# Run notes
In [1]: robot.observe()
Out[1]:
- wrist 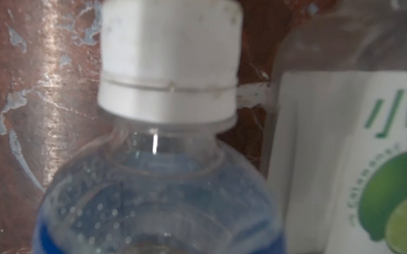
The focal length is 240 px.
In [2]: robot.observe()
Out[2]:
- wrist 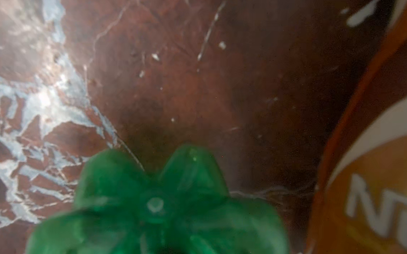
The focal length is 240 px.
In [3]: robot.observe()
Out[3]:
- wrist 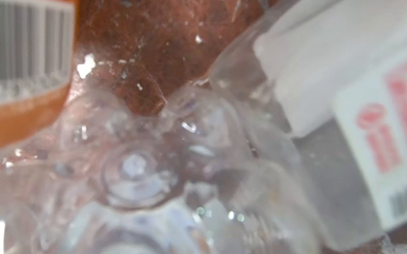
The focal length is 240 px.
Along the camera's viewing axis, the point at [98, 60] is 80 millimeters out.
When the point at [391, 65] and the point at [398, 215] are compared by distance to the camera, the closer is the point at [391, 65].
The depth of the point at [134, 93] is 89 millimeters.
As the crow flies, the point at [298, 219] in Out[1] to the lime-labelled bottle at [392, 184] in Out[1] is 29 millimeters.
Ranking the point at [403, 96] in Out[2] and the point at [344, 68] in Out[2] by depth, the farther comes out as the point at [344, 68] in Out[2].
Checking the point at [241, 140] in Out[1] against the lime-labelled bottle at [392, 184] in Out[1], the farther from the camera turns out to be the point at [241, 140] in Out[1].
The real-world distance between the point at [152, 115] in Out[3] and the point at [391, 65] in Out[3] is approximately 69 millimeters.
